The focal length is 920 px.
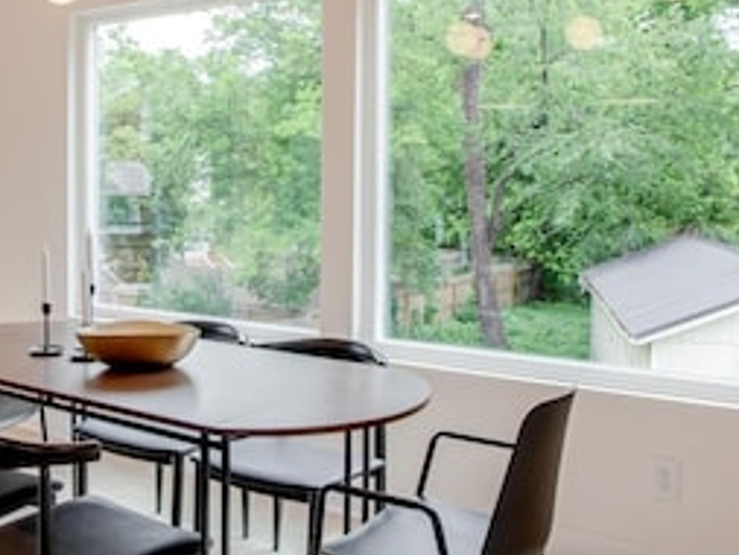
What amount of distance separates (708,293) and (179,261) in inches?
93.8

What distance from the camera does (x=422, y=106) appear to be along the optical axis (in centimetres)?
359

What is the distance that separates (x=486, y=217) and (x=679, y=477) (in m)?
1.08

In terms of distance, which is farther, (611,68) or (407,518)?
(611,68)

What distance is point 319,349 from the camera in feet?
9.96

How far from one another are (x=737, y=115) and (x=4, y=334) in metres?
2.51

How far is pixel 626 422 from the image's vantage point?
3.19m

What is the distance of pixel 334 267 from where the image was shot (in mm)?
3721

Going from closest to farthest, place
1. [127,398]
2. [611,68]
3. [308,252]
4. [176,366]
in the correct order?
[127,398], [176,366], [611,68], [308,252]

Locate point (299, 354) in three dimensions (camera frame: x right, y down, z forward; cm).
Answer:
(-23, 24, 297)

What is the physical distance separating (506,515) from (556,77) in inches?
71.6

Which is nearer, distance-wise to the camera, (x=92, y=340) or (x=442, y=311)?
(x=92, y=340)

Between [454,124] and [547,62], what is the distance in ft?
1.36

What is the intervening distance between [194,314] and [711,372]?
7.56ft

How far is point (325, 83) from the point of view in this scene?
367 centimetres

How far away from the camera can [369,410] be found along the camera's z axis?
86.8 inches

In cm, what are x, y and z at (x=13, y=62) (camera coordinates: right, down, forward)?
(-193, -116, 470)

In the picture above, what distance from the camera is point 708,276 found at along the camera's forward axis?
3.15 metres

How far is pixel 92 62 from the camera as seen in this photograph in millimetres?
4564

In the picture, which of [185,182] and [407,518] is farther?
[185,182]

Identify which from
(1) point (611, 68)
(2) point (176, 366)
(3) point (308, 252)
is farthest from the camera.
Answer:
(3) point (308, 252)

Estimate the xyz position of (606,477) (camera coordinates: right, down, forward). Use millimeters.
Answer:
(764, 650, 3240)

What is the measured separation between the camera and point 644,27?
3139 mm
